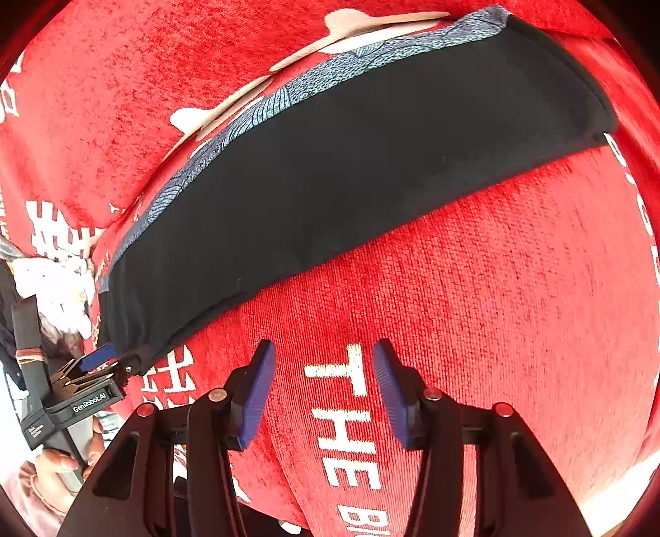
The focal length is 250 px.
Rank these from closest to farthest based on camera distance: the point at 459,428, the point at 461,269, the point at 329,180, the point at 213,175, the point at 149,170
the point at 459,428, the point at 461,269, the point at 329,180, the point at 213,175, the point at 149,170

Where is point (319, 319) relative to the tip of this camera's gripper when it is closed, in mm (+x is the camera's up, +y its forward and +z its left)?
(12, 27, 6)

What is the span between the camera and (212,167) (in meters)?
0.20

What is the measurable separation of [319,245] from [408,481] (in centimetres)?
16.7

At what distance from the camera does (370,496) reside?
13.3 cm

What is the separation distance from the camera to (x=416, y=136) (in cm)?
12.6

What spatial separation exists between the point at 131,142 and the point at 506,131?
0.40 meters

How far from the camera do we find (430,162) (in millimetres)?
123

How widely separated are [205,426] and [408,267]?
12.0 cm

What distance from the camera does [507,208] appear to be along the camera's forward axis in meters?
0.11

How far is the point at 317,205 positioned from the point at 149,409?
0.453 feet

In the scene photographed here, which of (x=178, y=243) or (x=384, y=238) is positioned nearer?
(x=384, y=238)

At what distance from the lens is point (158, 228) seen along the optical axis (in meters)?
0.24

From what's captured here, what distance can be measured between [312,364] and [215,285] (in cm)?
10.1

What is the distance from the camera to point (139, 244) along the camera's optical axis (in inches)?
10.49

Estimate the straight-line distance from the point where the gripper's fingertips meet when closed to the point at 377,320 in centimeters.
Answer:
3.2

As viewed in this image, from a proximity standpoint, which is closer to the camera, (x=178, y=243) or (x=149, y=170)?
(x=178, y=243)

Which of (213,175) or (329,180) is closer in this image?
(329,180)

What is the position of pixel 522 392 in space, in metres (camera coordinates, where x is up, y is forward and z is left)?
(-0.062, 0.100, -0.108)

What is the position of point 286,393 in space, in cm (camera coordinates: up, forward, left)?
(-7.9, 16.5, 2.9)

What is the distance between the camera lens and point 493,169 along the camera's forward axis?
0.11 metres

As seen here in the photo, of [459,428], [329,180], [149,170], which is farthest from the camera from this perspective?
[149,170]

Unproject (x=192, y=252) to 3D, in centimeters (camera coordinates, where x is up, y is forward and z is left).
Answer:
(2.5, 20.8, 12.1)

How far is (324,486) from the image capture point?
14.8 cm

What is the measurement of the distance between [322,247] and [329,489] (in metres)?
0.18

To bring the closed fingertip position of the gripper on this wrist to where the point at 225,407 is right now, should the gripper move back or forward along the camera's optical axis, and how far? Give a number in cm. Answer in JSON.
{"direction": "back", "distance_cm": 5.7}

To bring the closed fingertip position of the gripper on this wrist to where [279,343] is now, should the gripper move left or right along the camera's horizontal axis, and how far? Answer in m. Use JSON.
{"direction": "left", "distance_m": 0.034}
